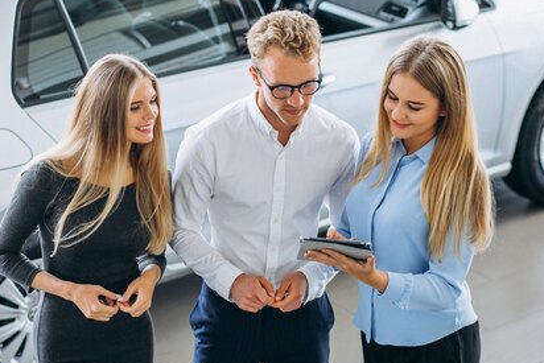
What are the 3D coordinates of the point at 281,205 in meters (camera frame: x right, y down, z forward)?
(0.03, 0.07, 3.58)

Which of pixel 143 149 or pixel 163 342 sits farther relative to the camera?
pixel 163 342

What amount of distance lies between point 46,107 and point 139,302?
155 cm

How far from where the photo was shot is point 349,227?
3675 millimetres

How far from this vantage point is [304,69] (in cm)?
338

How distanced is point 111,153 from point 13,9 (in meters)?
1.54

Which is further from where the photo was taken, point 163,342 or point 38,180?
point 163,342

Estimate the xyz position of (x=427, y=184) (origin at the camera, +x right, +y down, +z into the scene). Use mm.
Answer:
(406, 7, 3388)

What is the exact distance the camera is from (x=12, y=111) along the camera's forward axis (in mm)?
4689

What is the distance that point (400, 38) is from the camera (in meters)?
5.63

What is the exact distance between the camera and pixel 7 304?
15.8 ft

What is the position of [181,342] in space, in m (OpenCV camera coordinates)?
(-0.37, 0.67, 5.32)

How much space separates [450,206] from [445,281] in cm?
21

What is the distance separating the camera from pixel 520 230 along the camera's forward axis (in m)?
6.33

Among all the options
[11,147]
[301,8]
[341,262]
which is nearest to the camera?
[341,262]

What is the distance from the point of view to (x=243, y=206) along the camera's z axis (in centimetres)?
359

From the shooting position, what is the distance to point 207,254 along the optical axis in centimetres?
358

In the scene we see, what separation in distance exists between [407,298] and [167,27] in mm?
2188

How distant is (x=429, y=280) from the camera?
11.2ft

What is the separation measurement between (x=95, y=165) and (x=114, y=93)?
0.64 ft

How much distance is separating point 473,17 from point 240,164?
7.86 feet

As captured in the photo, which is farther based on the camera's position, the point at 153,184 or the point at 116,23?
the point at 116,23

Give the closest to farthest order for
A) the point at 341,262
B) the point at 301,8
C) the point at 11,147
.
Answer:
the point at 341,262 < the point at 11,147 < the point at 301,8
